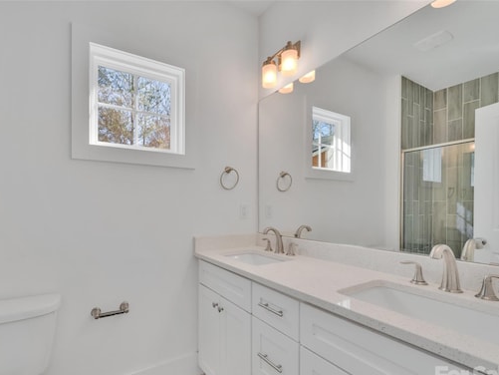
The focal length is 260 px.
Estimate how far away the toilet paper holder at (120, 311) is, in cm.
153.7
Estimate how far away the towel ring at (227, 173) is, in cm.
194.8
